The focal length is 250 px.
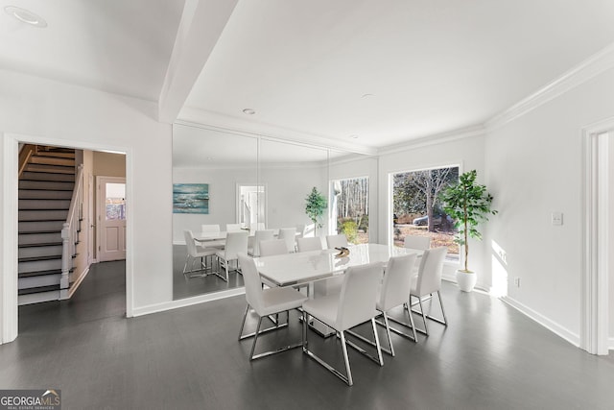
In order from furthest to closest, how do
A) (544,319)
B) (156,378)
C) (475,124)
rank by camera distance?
(475,124) > (544,319) > (156,378)

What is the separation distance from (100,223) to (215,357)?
5286mm

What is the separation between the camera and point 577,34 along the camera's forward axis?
6.46ft

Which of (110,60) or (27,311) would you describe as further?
(27,311)

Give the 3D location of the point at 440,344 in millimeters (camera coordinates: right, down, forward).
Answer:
(1317, 1369, 2506)

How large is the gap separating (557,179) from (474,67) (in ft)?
5.18

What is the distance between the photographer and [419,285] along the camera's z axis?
2.71 metres

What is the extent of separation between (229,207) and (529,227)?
4.06 m

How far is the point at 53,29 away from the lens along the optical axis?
1.92m

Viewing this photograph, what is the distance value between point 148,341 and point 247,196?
2.22m

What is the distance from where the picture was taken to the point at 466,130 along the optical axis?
430 cm

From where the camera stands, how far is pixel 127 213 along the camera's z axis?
3.12 meters

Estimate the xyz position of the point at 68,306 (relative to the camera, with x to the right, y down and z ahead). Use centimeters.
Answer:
(-314, 134, 335)

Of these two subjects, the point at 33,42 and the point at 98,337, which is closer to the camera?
the point at 33,42

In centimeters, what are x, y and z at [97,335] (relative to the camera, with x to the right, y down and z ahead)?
(-216, 134, 262)

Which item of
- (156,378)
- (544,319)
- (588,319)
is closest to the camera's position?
(156,378)

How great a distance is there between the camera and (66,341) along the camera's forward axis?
251 centimetres

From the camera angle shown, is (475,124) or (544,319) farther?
(475,124)

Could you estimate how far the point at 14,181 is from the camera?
2.55 m

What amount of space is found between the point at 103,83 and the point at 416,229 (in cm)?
539

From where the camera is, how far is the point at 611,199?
8.26 feet

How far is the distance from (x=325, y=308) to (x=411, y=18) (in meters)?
2.31

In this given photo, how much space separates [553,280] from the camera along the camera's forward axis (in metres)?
2.84
